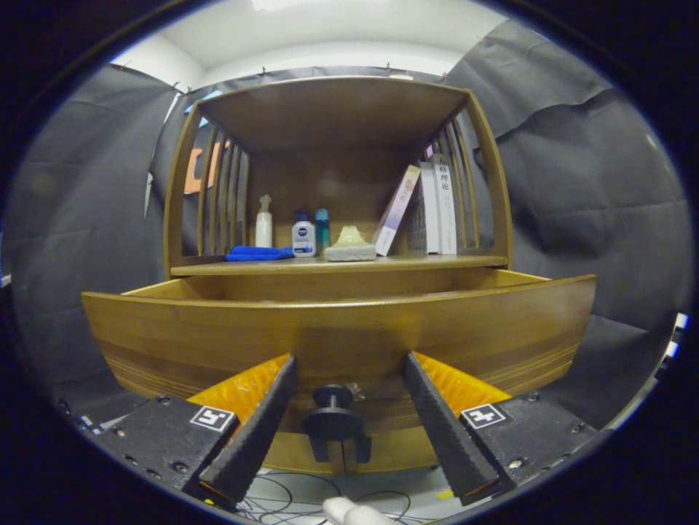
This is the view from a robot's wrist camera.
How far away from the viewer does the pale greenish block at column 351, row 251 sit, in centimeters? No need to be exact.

32 cm

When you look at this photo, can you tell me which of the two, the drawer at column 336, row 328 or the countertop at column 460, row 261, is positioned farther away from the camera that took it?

the countertop

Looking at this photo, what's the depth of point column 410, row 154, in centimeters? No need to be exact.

63 cm

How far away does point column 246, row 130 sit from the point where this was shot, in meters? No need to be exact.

0.45 m

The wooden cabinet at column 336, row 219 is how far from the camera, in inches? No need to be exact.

25 in

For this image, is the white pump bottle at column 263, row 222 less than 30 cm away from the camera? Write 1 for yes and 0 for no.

0

